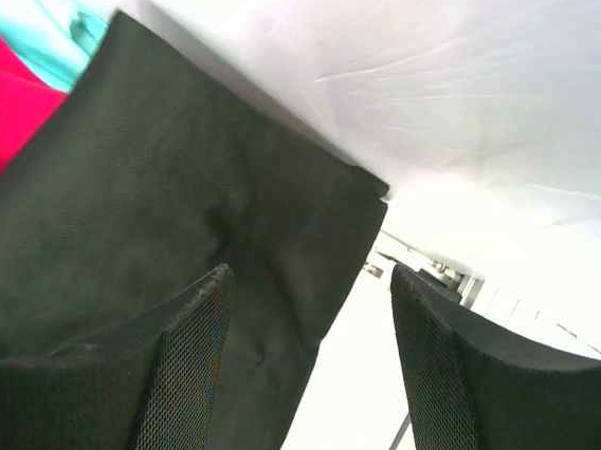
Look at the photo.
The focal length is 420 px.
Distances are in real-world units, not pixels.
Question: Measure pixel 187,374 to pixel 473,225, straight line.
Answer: Somewhere around 19.5 cm.

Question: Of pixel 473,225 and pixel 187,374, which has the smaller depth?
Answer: Looks like pixel 187,374.

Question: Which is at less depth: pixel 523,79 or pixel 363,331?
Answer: Pixel 523,79, I think.

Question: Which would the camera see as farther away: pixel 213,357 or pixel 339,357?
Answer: I think pixel 339,357.

